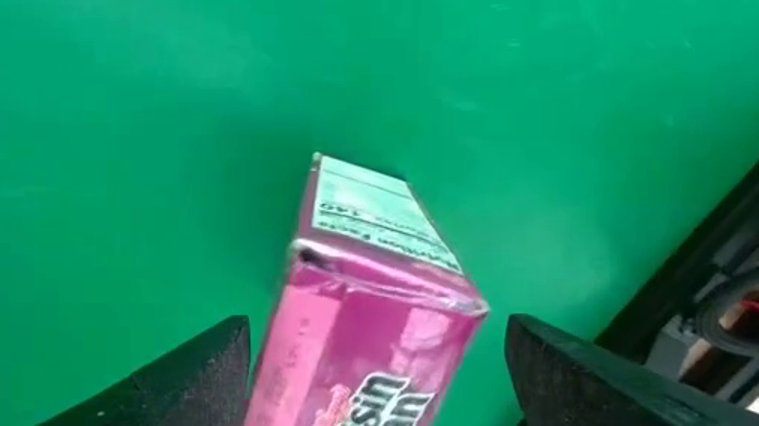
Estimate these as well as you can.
| fingertip move to the pink carton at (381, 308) | left 0.3 cm; up 1.2 cm; back 0.7 cm |
